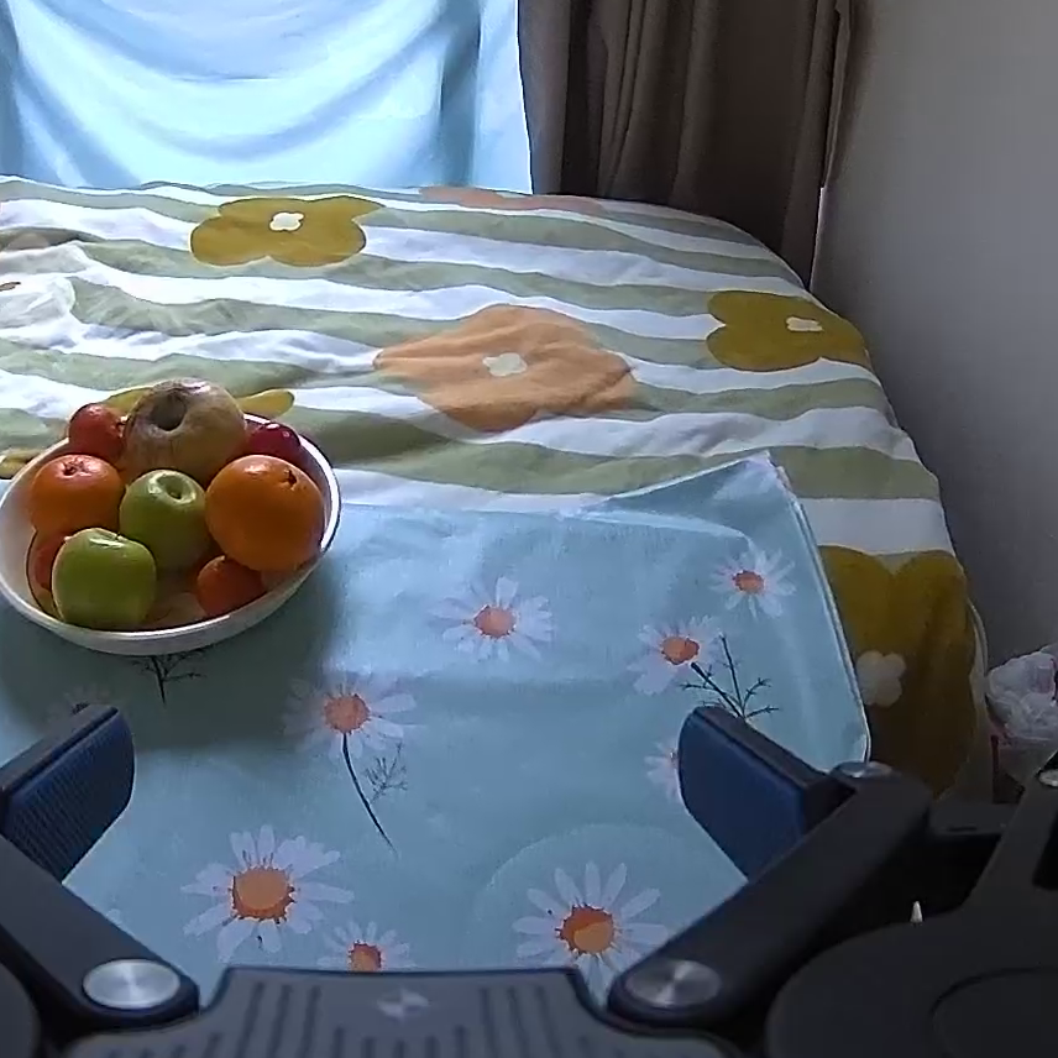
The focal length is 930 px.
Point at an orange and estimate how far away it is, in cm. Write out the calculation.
Location: (261, 512)
Edges: (205, 513), (321, 513)
Size in the image = 321 - 205 = 116 px
Physical size ≈ 5.7 cm
Depth = focal length × physical size / size in the image = 930 × 5.7 / 116 = 45.7 cm
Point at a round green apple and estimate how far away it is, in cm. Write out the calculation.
Location: (103, 579)
Edges: (104, 529), (104, 629)
Size in the image = 629 - 529 = 100 px
Physical size ≈ 4.9 cm
Depth = focal length × physical size / size in the image = 930 × 4.9 / 100 = 45.6 cm
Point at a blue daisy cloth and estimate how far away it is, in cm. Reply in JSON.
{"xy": [433, 768], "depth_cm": 40.2}
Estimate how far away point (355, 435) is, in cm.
89.0
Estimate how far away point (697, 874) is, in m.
0.35
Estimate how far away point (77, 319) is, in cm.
112.1
